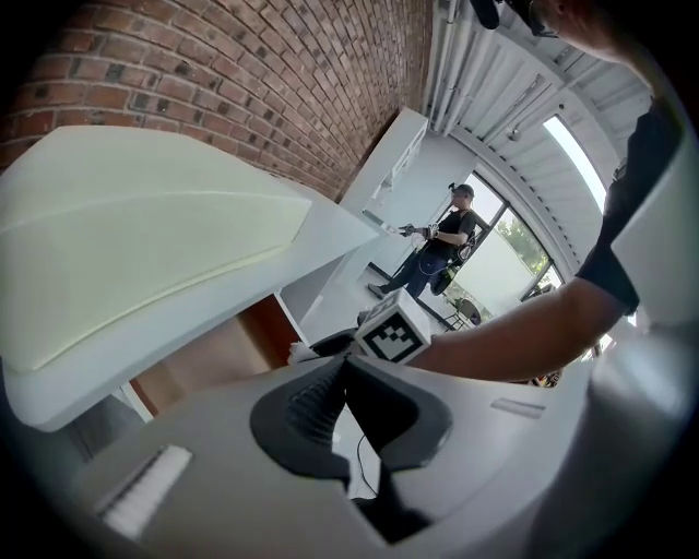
**Question:** How far from the surface at [442, 203] is the surface at [343, 143]?
**Answer:** 2.13 m

**Question:** Tell me how far into the scene the surface at [442, 203] sits, measured from the camera.
**Answer:** 2.36 m

**Question:** At what distance from the camera does the surface at [463, 319] appear?
**Answer:** 2.65 m

**Question:** From where this photo was taken, how far away is the surface at [257, 283]?
**Answer:** 0.13 m

**Question:** Range to the surface at [419, 211]?
**Answer:** 2.48 m

**Question:** Next, the distance between the surface at [463, 319] and the surface at [257, 283].
**Answer:** 3.48 m

